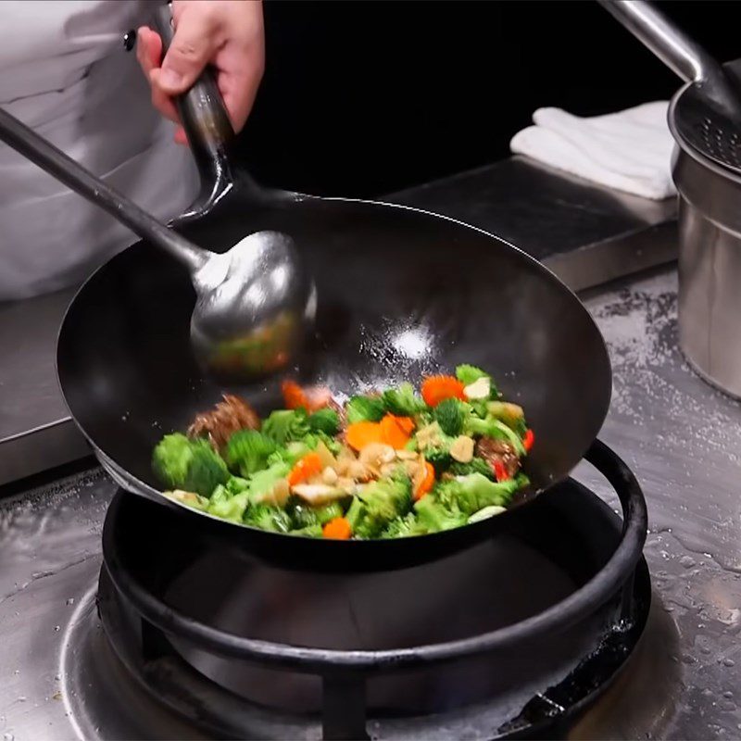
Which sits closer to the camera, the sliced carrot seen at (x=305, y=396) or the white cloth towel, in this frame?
the sliced carrot
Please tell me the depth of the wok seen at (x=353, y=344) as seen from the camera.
4.1 ft
